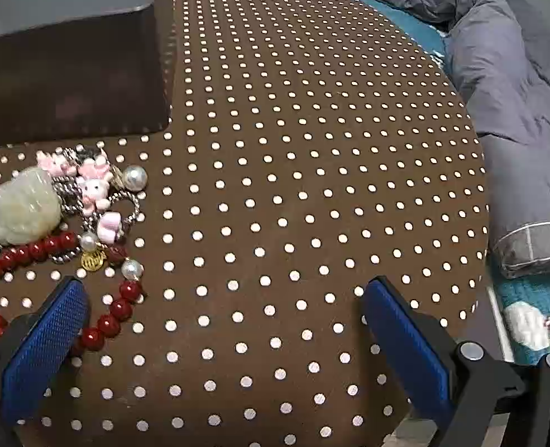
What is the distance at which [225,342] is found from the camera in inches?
4.52

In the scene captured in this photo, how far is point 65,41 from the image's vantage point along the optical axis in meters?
0.109

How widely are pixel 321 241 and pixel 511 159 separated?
20.13 inches

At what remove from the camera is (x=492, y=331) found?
0.461 meters

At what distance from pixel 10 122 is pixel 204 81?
11.6cm

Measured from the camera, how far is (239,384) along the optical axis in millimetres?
107

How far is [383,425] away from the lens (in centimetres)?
10.3

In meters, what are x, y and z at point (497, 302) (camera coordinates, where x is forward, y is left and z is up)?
(0.465, -0.364, -0.136)

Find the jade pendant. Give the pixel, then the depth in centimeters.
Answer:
(19, 212), 11.3 centimeters

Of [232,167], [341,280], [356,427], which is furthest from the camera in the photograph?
[232,167]

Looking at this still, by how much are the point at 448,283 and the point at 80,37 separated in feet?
0.617

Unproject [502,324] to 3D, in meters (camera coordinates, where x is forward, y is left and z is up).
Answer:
(0.453, -0.372, -0.171)

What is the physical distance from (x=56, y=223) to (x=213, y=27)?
197mm

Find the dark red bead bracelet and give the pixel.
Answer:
(47, 265)

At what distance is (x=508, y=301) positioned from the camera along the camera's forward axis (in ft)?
1.458

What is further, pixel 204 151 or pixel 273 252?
pixel 204 151

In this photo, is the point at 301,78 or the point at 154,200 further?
the point at 301,78

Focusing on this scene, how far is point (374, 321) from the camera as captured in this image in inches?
4.29

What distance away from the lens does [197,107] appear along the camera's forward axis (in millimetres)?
178
